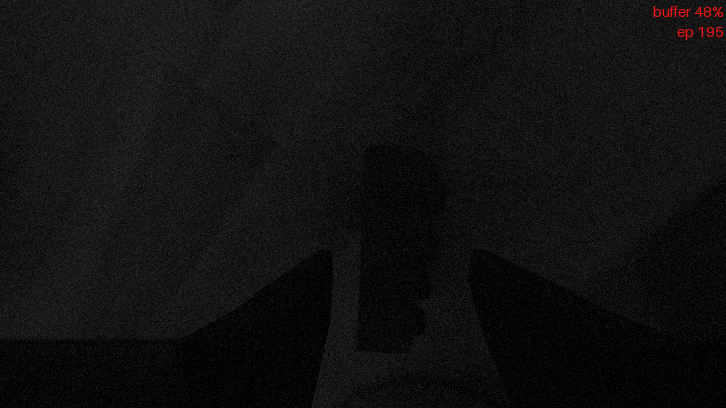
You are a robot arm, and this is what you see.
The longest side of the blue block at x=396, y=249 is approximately 7 centimeters.
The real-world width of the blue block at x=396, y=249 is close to 2 centimeters.
